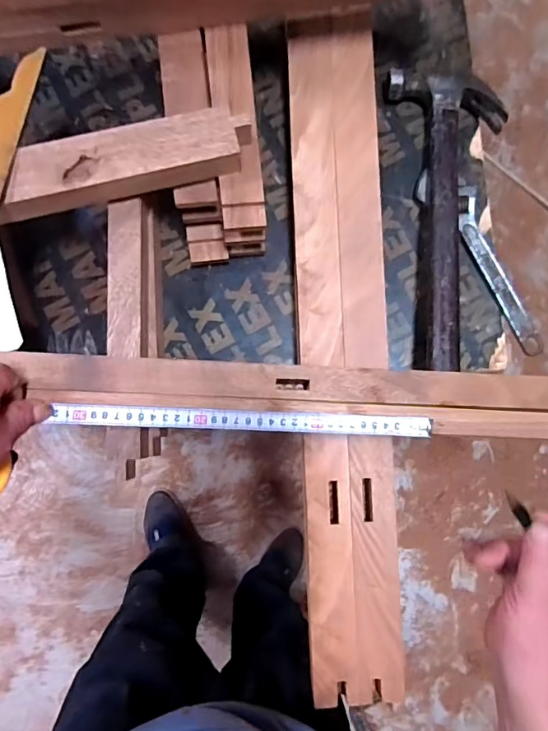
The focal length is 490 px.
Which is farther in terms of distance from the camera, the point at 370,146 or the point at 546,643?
the point at 370,146

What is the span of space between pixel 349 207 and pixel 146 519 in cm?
94.0

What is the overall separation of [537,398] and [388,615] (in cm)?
25.7

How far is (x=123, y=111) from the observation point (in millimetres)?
605

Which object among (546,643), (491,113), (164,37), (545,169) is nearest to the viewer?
(546,643)

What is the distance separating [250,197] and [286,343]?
0.16 m

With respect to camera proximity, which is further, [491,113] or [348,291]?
[491,113]

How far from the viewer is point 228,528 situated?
1211mm

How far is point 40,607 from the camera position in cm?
117.8

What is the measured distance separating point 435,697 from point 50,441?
3.760ft

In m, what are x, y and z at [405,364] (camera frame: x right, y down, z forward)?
(0.152, 0.005, 0.554)

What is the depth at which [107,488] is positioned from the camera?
1221 mm

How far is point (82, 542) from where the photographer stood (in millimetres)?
1203

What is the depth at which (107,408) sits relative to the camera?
0.42 m

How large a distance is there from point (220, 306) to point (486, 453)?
0.98 meters

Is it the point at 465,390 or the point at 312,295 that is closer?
the point at 465,390

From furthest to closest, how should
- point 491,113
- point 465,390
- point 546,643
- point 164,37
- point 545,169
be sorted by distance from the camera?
point 545,169 > point 491,113 > point 164,37 > point 465,390 > point 546,643

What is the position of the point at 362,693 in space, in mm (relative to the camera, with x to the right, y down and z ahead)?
(90, 331, 452)

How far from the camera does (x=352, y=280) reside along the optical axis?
519 mm

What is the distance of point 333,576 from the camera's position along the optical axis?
471 millimetres

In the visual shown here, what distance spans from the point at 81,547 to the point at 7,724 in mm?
436

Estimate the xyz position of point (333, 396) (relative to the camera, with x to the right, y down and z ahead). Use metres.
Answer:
(0.055, 0.032, 0.429)

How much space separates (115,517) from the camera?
3.962ft
